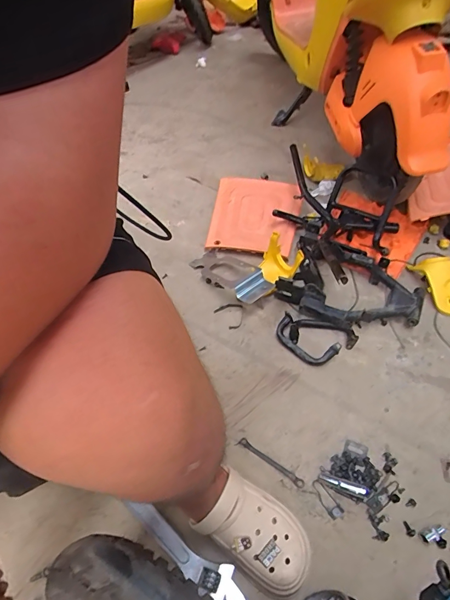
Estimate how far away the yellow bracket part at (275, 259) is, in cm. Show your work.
Opposite edges: (275, 232), (270, 283)
Physical span across the line of sight ≈ 13.1 cm
Span in pixels = sqrt((275 - 270)^2 + (283 - 232)^2) = 51 px
Focal length ≈ 370 px
Depth = focal length * physical span / span in pixels = 370 * 13.1 / 51 = 95.0 cm
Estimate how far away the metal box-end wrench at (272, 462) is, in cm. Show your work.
Opposite edges: (239, 440), (304, 486)
Physical span across the line of sight ≈ 14.9 cm
Span in pixels = sqrt((304 - 239)^2 + (486 - 440)^2) = 80 px
Depth = focal length * physical span / span in pixels = 370 * 14.9 / 80 = 68.9 cm
